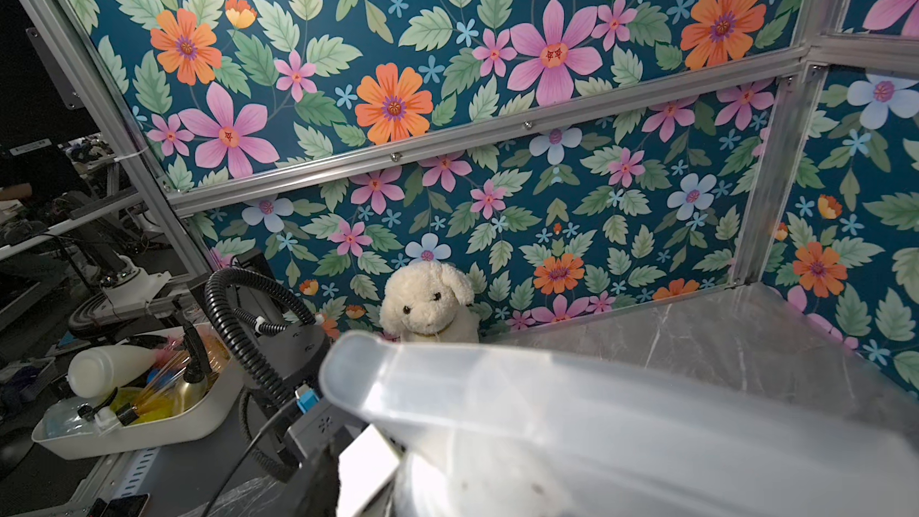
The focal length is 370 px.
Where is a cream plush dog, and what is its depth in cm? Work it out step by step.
Position in the image: (430, 295)
Edge pixels: (383, 300), (471, 302)
Size in pixels = sqrt((471 - 383)^2 + (302 - 300)^2) = 88 px
Actual size: about 14.5 cm
Depth = focal length * actual size / size in pixels = 370 * 14.5 / 88 = 61.0 cm
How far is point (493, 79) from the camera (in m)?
0.542
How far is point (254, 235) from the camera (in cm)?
64.6
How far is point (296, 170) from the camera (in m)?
0.557
